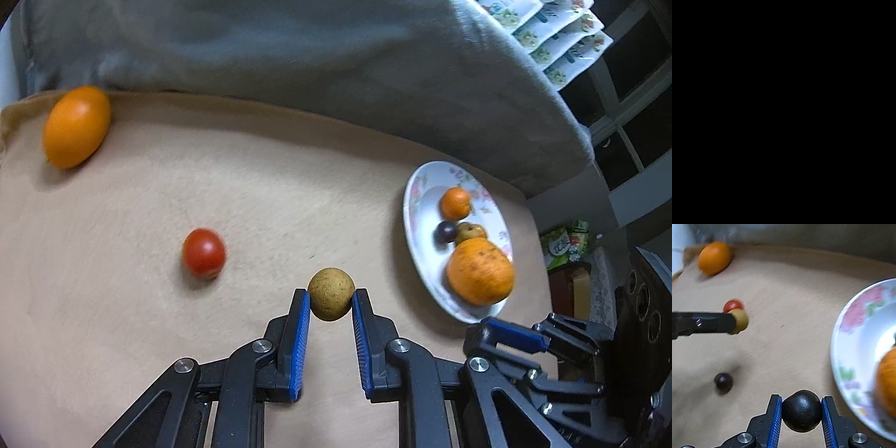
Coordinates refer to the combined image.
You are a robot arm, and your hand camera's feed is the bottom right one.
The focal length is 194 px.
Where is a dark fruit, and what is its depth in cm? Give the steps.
Pixel: (802, 410)
Edges: (784, 422), (820, 402)
Apparent size = sqrt((820 - 784)^2 + (422 - 402)^2) = 41 px
Actual size ≈ 2.5 cm
Depth = focal length * actual size / apparent size = 194 * 2.5 / 41 = 11.8 cm
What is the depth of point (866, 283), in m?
0.23
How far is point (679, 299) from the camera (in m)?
0.35
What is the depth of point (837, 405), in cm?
18.0
